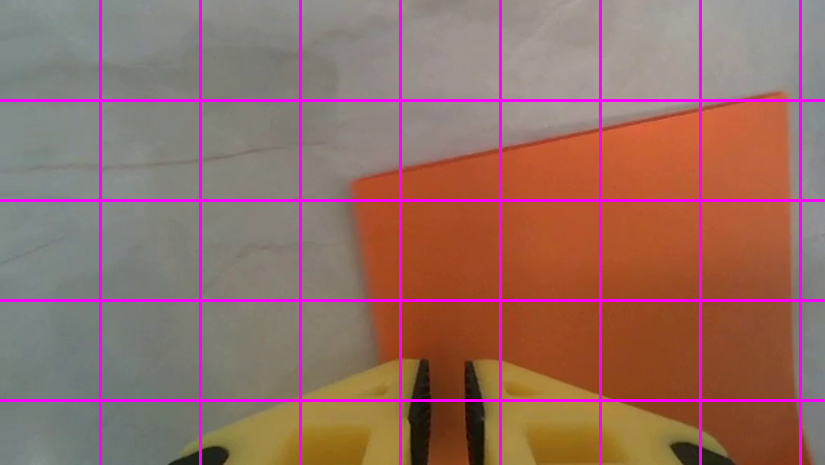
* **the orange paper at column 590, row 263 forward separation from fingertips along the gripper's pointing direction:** 1.8 centimetres
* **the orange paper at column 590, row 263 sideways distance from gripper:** 2.7 centimetres to the right
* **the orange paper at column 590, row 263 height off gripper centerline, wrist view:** 1.3 centimetres up
